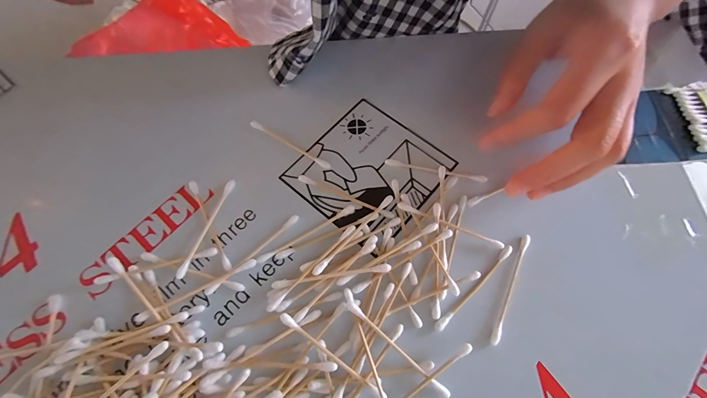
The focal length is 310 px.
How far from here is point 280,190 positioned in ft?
0.711

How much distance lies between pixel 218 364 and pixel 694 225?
0.311 m

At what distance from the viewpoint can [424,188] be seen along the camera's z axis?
216 millimetres

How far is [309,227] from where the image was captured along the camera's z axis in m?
0.205

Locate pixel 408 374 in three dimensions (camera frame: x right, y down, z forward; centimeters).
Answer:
(3.1, 9.9, 17.2)

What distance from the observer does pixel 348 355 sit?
173 millimetres

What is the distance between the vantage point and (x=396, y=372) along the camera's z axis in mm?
173

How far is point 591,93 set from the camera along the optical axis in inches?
6.51

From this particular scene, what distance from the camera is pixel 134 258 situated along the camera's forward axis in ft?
0.661

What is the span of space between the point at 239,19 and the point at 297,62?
1.477 ft

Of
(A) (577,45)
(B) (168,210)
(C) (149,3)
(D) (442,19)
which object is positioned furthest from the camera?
(C) (149,3)

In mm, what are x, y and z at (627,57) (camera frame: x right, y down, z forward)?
(143, -74, 160)

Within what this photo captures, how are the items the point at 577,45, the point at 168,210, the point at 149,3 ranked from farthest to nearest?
the point at 149,3 → the point at 168,210 → the point at 577,45

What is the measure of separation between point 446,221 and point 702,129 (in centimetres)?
20.7

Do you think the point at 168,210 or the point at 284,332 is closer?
the point at 284,332

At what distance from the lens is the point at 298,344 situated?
180 mm

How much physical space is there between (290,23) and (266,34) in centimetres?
5.6

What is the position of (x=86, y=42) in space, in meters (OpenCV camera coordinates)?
(-0.482, -0.283, 0.553)

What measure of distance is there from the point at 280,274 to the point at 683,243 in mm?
264

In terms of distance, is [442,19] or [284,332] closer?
[284,332]

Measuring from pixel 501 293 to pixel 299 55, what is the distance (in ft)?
0.681

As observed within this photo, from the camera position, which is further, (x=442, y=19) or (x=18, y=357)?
(x=442, y=19)

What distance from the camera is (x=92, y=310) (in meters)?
0.190
